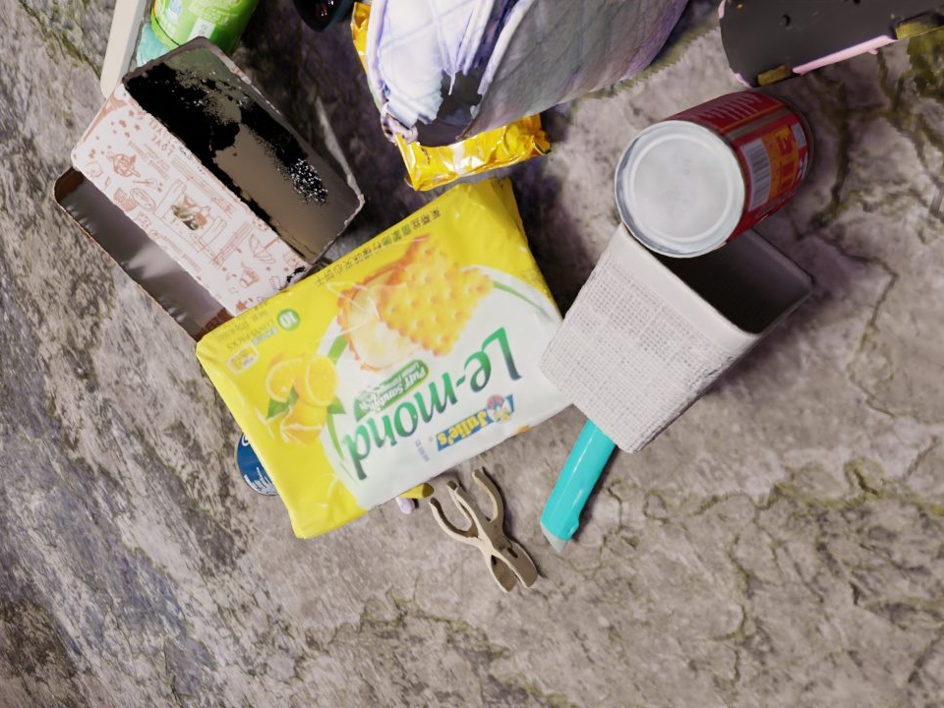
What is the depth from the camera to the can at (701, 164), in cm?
44.8
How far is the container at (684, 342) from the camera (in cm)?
50.4
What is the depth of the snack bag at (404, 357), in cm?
60.2
